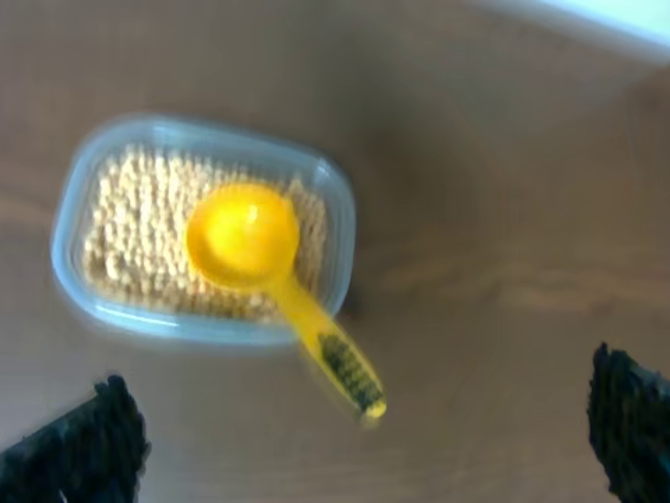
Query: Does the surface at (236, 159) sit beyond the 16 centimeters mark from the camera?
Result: yep
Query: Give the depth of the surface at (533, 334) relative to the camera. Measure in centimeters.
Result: I'd estimate 38.7 centimeters.
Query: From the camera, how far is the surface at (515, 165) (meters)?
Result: I'd say 0.431 meters.
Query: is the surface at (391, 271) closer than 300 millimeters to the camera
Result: nope
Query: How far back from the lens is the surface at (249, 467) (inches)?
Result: I'd estimate 11.6 inches.
